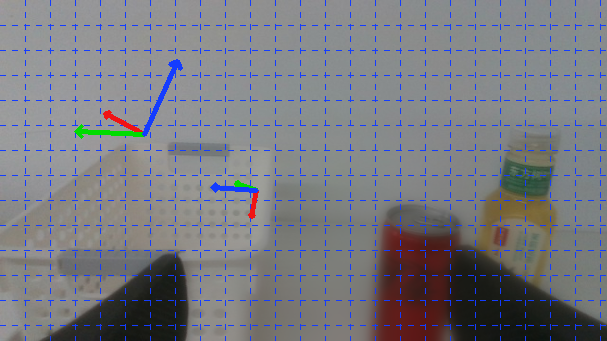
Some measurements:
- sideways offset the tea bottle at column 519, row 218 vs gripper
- right 181 mm
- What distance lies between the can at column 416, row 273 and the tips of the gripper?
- about 203 mm
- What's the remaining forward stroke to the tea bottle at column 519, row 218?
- about 232 mm
